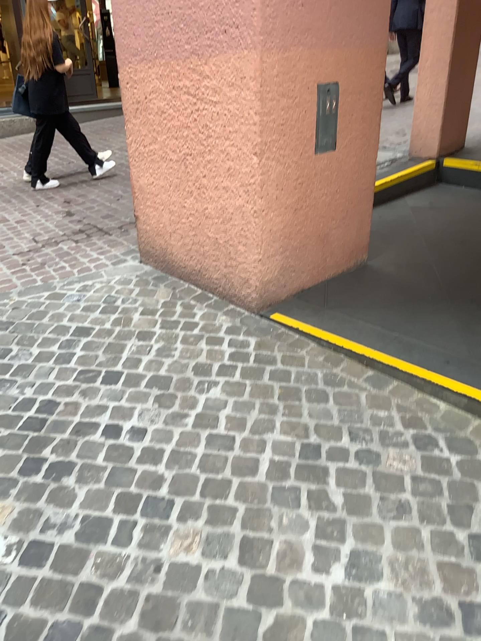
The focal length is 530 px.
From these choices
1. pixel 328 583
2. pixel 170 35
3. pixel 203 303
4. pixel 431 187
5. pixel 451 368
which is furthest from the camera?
pixel 431 187

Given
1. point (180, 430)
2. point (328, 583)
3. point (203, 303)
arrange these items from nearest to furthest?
1. point (328, 583)
2. point (180, 430)
3. point (203, 303)

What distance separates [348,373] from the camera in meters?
2.23

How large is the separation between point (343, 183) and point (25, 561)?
2200mm

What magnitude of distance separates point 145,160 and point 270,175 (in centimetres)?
82

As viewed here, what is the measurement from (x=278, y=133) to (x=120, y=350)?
120cm

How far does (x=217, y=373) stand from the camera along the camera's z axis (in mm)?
2266

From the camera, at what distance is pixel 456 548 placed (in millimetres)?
1538

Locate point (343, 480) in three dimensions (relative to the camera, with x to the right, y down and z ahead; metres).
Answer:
(0.34, 0.55, 1.75)

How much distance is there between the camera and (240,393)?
2148 millimetres

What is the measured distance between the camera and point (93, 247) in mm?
3512

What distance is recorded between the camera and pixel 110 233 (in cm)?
375

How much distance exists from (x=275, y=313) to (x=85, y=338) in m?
0.93

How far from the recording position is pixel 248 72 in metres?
2.19

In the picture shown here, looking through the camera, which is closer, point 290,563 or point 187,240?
point 290,563

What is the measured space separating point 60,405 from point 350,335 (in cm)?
128

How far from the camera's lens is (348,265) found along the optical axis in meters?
3.07

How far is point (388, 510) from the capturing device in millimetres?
1648

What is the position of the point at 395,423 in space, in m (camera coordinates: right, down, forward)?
(0.58, 0.41, 1.98)

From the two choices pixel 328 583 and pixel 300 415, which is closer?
pixel 328 583

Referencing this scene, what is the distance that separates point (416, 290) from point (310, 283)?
0.55 metres

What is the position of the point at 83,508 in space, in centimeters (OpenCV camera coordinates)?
(-50, 62, 170)

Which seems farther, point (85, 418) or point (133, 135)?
point (133, 135)
